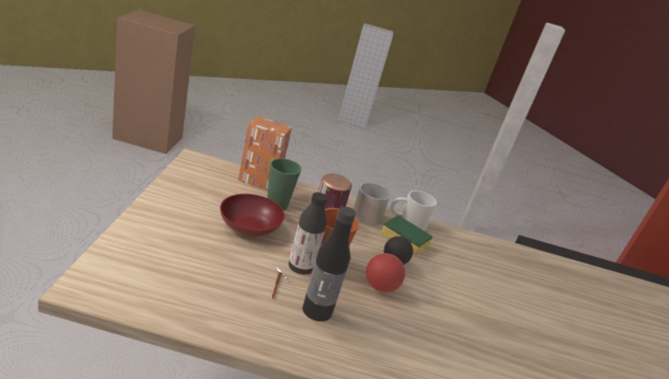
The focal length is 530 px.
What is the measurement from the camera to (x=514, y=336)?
3.626ft

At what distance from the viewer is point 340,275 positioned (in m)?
0.954

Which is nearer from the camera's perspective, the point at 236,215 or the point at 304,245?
the point at 304,245

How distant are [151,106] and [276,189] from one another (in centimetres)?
162.0

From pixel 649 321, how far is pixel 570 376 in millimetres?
371

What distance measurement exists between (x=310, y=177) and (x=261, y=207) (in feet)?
5.454

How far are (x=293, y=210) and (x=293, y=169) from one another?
101 millimetres

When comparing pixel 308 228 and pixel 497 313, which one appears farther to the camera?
pixel 497 313

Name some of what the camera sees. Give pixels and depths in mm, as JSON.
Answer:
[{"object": "mug", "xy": [416, 210], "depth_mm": 1338}, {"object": "ball", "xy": [399, 248], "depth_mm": 1178}, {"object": "bowl", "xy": [251, 215], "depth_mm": 1240}]

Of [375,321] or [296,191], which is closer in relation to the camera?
[375,321]

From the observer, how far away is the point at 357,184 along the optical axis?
2968 millimetres

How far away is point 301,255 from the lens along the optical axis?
3.560ft

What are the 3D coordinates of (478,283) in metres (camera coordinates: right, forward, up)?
(0.333, 1.236, -0.218)

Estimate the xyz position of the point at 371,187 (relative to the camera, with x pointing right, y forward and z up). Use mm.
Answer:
(94, 1368, 6)

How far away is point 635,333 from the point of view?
48.00 inches

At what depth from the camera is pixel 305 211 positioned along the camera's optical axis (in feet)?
3.472

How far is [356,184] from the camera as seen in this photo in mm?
2964

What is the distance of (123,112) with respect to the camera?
2.663 m
